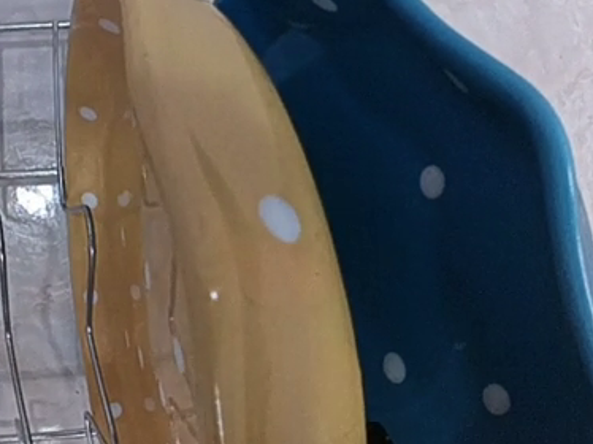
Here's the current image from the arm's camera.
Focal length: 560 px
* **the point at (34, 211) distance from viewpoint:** 22.9 cm
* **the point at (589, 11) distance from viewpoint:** 35.9 cm
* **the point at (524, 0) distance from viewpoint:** 33.3 cm
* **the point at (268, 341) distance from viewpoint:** 6.6 cm
